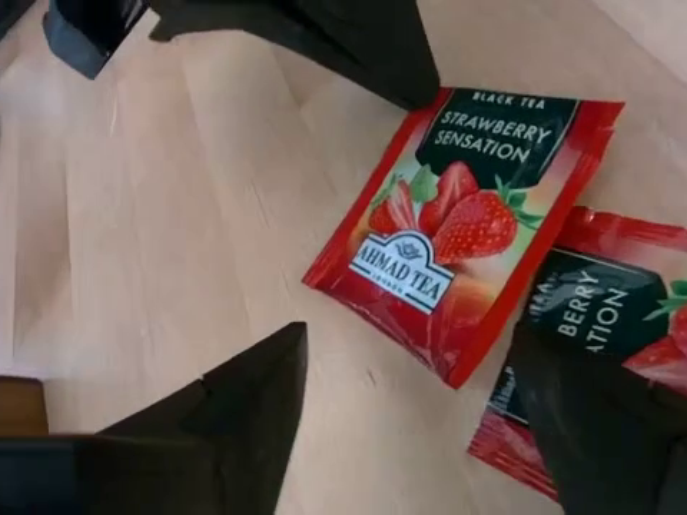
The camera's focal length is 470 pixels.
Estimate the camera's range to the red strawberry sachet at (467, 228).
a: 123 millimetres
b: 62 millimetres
a
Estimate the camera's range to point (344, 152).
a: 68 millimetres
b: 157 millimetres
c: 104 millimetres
b
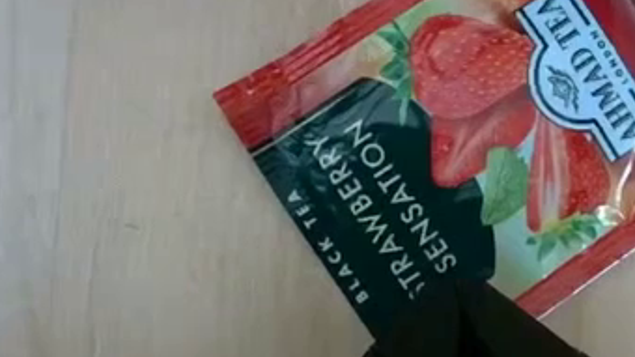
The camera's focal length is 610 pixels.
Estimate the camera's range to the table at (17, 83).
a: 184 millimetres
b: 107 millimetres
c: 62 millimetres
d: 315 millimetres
b
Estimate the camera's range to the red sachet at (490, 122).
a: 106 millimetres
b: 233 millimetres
a
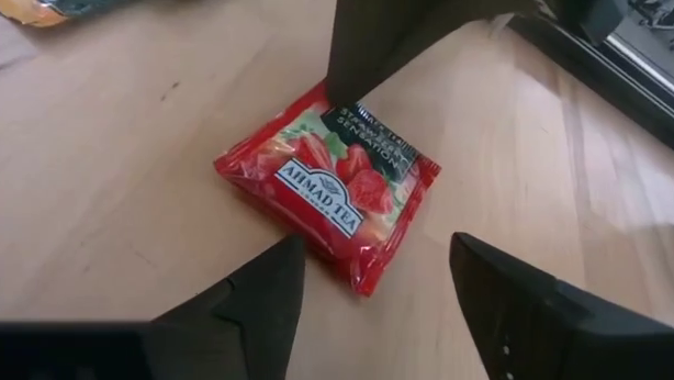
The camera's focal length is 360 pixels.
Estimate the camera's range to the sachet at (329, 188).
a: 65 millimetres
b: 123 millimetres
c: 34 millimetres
b
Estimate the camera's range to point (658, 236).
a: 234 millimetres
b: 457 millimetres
a
